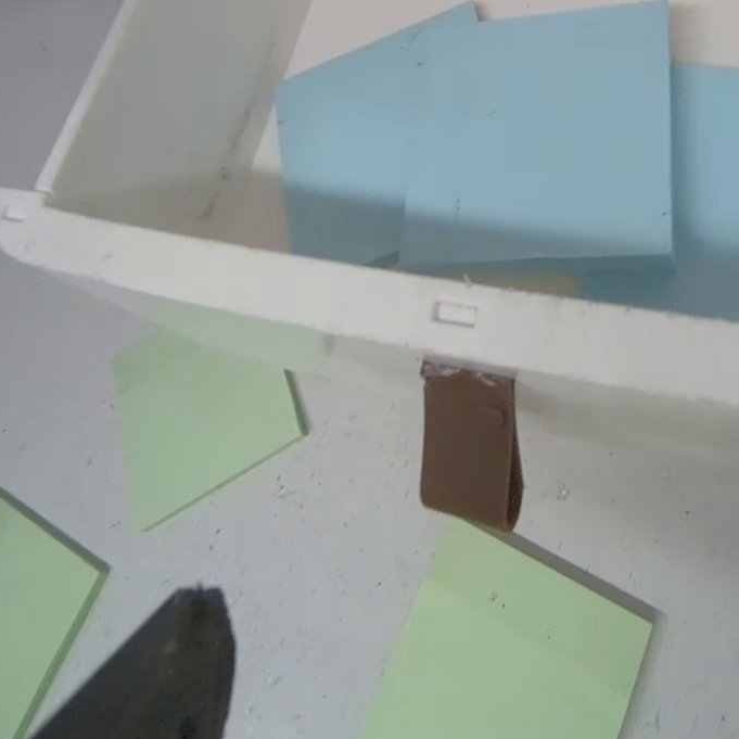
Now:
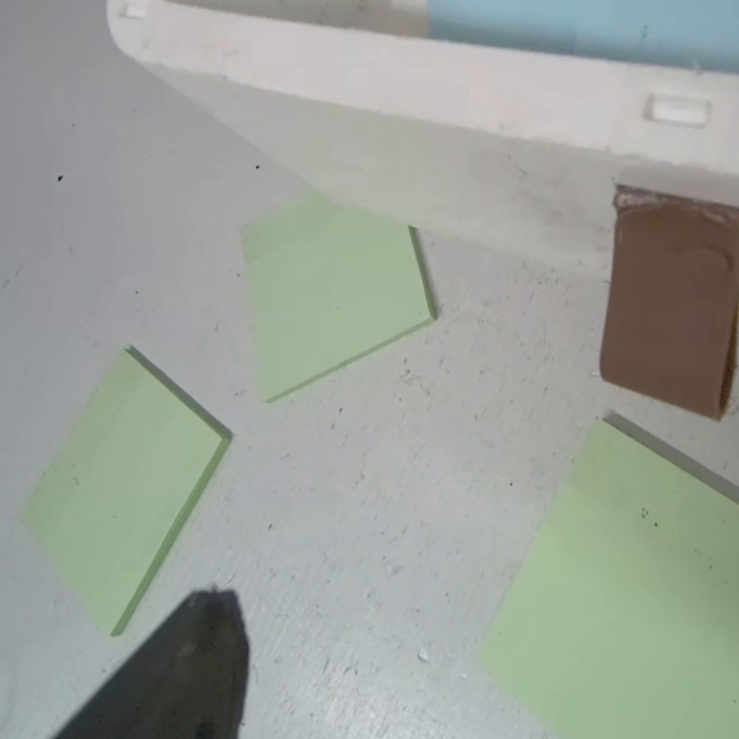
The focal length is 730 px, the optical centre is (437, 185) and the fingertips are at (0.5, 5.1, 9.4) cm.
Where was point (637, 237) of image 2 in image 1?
[439, 398]
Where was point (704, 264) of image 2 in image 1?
[487, 417]
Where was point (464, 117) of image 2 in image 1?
[301, 317]
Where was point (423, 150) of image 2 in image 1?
[270, 330]
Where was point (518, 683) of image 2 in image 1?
out of view
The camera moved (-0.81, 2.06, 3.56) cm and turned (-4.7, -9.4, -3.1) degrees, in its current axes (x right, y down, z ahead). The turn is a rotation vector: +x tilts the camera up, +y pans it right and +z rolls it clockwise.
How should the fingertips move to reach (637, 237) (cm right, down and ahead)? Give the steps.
Match in image 1: (439, 398)
Lens distortion: small, but non-square pixels can throw off triangulation
Depth by eye ≈ 11.4 cm
Right of the camera = (x − centre x) × depth / focal length = (637 − 437) × 11.4 / 730 = 3.1 cm
Down from the camera = (y − centre y) × depth / focal length = (237 − 185) × 11.4 / 730 = 0.8 cm
Offset = (right, down, depth) − fingertips = (3.1, 0.8, 11.4) − (0.5, 5.1, 9.4) = (2.6, -4.3, 2.0) cm
If I closed now, would that point be between the fingertips? no
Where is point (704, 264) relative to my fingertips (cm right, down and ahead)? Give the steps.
Match in image 1: (487, 417)
Lens distortion: small
With the camera's turn undone = (487, 417) rotated by (4.7, 9.4, 3.1) degrees = (596, 363)
Disparity in x = 596 − 704 = -108 px
Pixels from centre = 596 − 437 = 159 px
Depth = (focal length × move right − pixels from centre × move ahead) / disparity = (730 × (-0.81) − 159 × 3.56) / (-108) = (-591.3 − 566.04) / (-108) = -1157.34 / (-108) = 10.7 cm
Right of the camera = (x − centre x) × depth / focal length = (704 − 437) × 10.7 / 730 = 3.9 cm
Down from the camera = (y − centre y) × depth / focal length = (264 − 185) × 10.7 / 730 = 1.2 cm
Offset = (right, down, depth) − fingertips = (3.9, 1.2, 10.7) − (0.5, 5.1, 9.4) = (3.4, -3.9, 1.3) cm
If I closed now, would that point be between the fingertips? no
